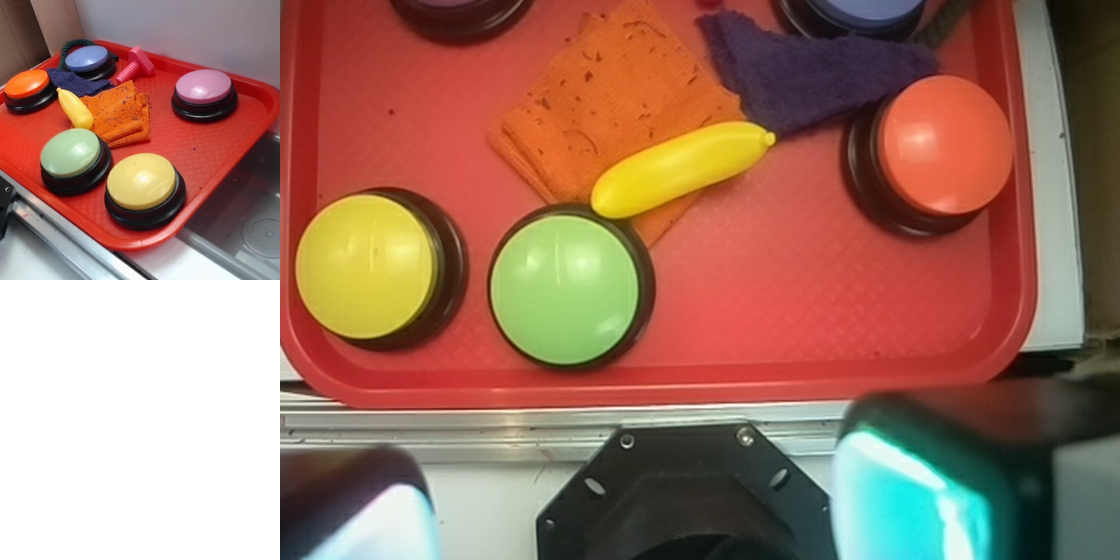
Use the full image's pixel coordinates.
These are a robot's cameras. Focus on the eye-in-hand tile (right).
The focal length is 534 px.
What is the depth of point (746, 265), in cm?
28.2
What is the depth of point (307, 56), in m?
0.278
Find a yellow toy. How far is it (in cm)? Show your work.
Position in the image: (680, 170)
Endpoints: (589, 203), (767, 131)
Span in pixels = sqrt((767 - 589)^2 + (203 - 131)^2) = 192 px
Physical span: about 8.9 cm
Depth = focal length * physical span / span in pixels = 534 * 8.9 / 192 = 24.8 cm
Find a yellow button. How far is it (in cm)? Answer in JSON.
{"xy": [368, 265], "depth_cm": 24.7}
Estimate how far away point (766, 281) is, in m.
0.282
